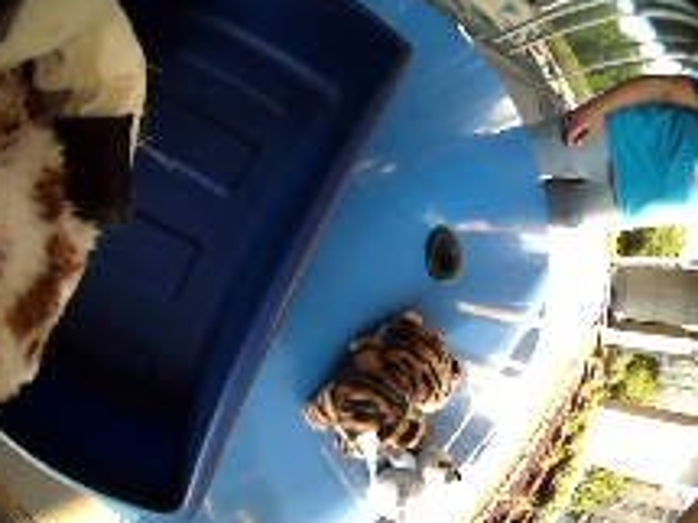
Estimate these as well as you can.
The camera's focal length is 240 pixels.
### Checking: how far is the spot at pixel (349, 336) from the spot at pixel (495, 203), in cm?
Approx. 35.7 cm.

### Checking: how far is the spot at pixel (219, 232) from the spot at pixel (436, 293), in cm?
Approx. 26.8 cm.

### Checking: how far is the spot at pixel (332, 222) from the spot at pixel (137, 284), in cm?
Approx. 17.8 cm.

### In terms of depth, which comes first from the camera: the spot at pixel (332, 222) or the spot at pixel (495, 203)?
The spot at pixel (332, 222).

